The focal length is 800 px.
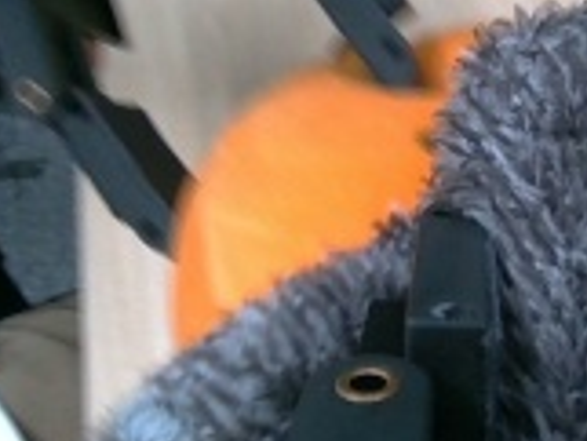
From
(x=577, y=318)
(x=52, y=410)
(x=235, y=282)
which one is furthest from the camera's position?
(x=52, y=410)

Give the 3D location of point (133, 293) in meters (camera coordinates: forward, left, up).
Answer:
(0.283, 0.052, -0.024)

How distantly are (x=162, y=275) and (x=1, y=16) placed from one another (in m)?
0.13

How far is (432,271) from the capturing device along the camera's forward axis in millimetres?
76

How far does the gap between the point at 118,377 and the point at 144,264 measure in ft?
0.14

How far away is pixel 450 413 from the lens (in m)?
0.07

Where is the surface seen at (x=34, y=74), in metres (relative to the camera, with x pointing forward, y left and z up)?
(0.170, 0.050, 0.029)

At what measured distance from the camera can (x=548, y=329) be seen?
77mm

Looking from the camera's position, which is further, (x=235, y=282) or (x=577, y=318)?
(x=235, y=282)

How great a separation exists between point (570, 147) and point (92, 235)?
9.78 inches

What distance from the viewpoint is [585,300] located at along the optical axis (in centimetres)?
7.7

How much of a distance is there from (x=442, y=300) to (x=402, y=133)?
0.06 metres

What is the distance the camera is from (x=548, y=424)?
0.08 meters

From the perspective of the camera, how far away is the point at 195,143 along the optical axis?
31.7 centimetres

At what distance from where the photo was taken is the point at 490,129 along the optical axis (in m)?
0.08

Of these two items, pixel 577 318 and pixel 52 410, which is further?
pixel 52 410

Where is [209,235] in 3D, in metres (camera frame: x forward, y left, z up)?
(0.149, 0.014, -0.003)

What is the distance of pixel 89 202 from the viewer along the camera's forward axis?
0.32 m

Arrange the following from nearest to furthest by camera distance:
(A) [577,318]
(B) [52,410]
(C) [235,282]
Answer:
1. (A) [577,318]
2. (C) [235,282]
3. (B) [52,410]

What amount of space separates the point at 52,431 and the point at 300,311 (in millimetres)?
287

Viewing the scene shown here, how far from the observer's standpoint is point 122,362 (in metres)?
0.27

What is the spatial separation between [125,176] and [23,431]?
22.6 centimetres
